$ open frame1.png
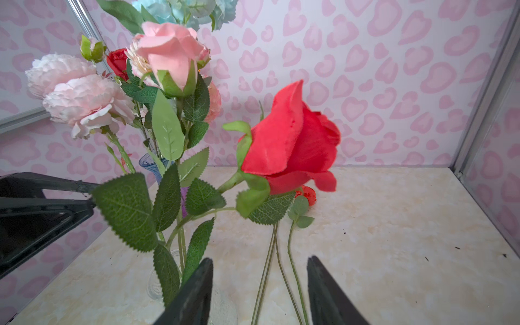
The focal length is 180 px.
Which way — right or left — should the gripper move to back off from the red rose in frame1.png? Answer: Right
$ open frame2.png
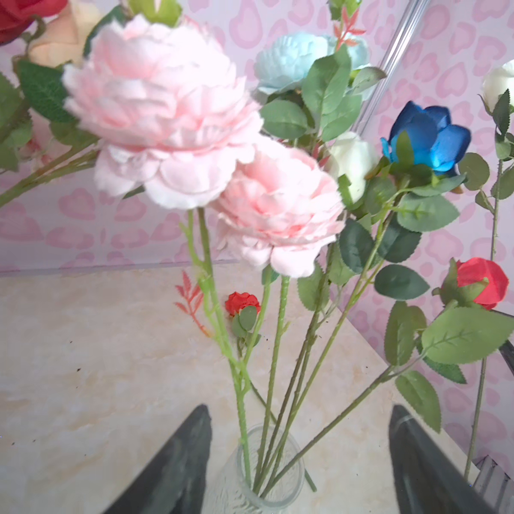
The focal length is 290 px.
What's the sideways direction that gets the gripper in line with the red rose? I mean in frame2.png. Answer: Right
